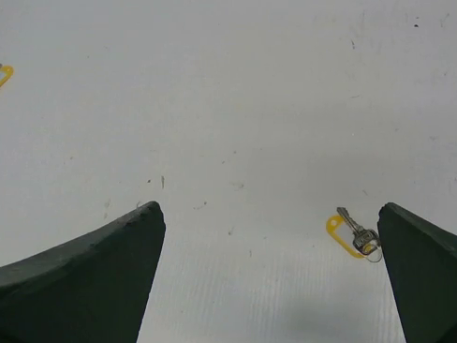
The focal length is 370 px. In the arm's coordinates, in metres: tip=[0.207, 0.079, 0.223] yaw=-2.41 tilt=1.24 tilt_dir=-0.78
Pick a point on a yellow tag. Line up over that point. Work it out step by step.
Yellow tag: pixel (353, 233)
Spot straight below the gripper: (310, 263)
Offset right in the image ≈ 0.042 m
Offset up in the image ≈ 0.026 m
Image right, in the arm's axes = (cos(yaw), sin(yaw)) = (cos(-2.41), sin(-2.41)) = (-0.744, -0.668)
Image up, in the arm's axes = (-sin(yaw), cos(yaw)) = (0.668, -0.744)
Move = offset right · image right + offset up · image up = 0.042 · (-0.744, -0.668) + 0.026 · (0.668, -0.744) = (-0.014, -0.047) m
New position = tip + move = (0.207, 0.079) + (-0.014, -0.047) = (0.193, 0.032) m
Length of the move = √((-0.014)² + (-0.047)²) = 0.049 m
Already lined up (within 0.02 m)? 0.049 ≥ 0.02, so no
